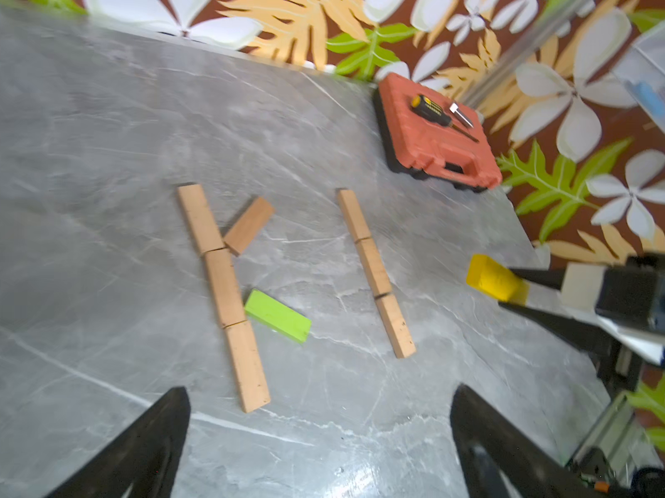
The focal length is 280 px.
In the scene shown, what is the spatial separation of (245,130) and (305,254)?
0.611 ft

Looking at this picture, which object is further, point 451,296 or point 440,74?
point 440,74

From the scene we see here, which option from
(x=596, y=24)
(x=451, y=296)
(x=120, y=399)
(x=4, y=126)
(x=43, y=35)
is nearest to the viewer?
(x=120, y=399)

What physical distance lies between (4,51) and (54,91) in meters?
0.06

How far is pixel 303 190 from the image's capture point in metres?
0.40

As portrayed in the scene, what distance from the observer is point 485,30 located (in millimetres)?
619

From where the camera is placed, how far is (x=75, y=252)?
0.24 meters

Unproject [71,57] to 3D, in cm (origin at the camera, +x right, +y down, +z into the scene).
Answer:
(-29.7, -20.4, 30.0)

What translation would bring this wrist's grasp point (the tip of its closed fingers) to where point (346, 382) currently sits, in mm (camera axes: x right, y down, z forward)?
(20, 95, 231)

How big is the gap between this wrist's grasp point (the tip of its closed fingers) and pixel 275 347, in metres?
0.22

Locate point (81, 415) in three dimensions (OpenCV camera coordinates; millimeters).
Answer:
(-194, 121, 207)

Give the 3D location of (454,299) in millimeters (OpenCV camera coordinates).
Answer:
(199, 78, 474)

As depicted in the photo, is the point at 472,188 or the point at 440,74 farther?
the point at 440,74

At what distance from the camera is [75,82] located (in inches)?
11.51

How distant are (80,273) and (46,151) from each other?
0.12m

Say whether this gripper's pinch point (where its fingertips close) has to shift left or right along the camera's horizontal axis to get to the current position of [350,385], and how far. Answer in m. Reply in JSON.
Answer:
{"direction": "right", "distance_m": 0.024}

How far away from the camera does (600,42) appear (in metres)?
0.60

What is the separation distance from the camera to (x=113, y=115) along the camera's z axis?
0.986ft

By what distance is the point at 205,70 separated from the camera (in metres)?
0.39

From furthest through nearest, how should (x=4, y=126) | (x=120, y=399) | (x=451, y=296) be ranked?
(x=451, y=296) → (x=4, y=126) → (x=120, y=399)

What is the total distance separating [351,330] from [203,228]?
0.21 m

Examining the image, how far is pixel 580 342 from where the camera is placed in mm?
240

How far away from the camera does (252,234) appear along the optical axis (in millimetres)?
319

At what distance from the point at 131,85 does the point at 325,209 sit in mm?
280

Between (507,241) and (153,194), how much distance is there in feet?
2.19

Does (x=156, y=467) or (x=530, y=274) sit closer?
(x=156, y=467)

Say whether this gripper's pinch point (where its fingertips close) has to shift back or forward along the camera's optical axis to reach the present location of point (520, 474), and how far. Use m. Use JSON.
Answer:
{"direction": "back", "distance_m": 0.029}
